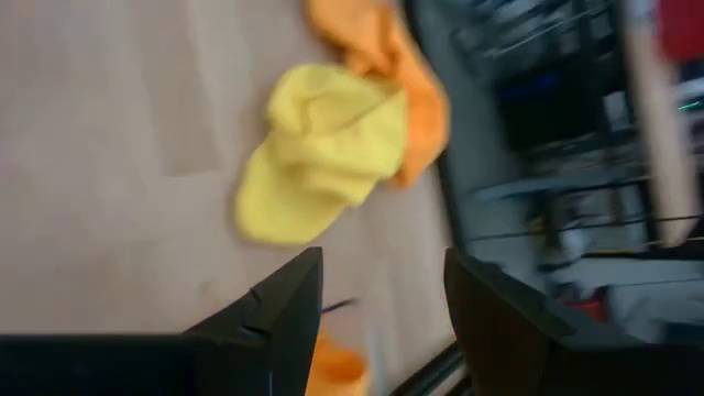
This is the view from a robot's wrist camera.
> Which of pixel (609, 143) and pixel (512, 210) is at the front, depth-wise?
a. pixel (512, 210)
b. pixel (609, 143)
b.
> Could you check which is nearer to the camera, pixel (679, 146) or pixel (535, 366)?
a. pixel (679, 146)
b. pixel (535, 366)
b.
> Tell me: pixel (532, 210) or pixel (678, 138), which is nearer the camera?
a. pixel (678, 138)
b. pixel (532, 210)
a.
